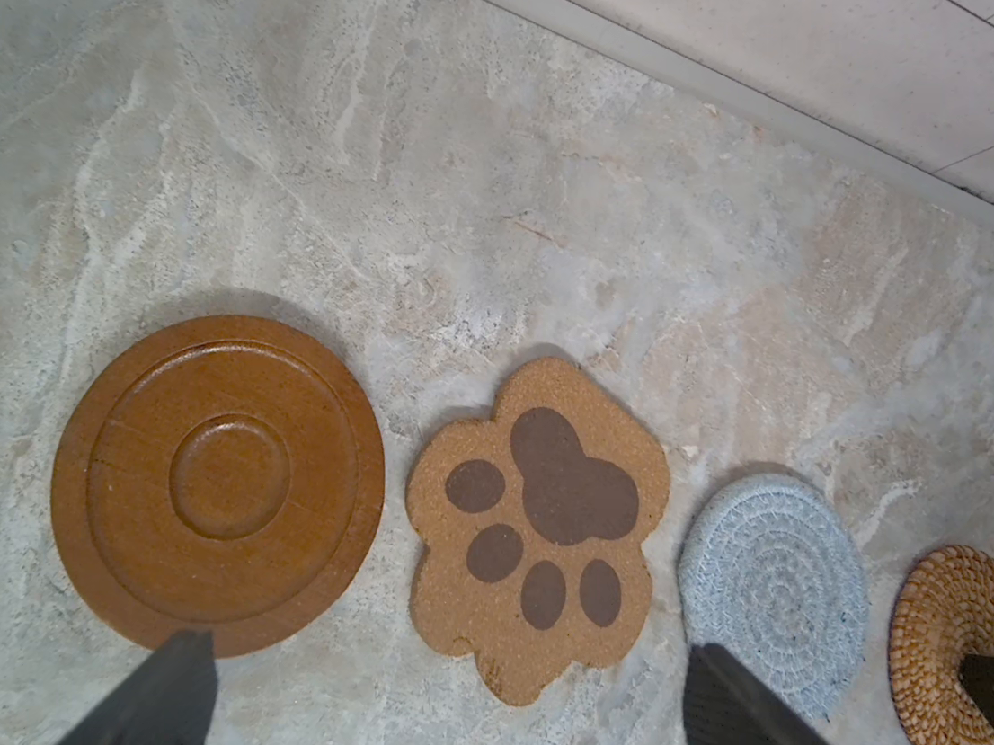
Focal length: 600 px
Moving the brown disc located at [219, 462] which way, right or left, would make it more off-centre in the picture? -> left
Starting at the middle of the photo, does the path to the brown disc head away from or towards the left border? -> towards
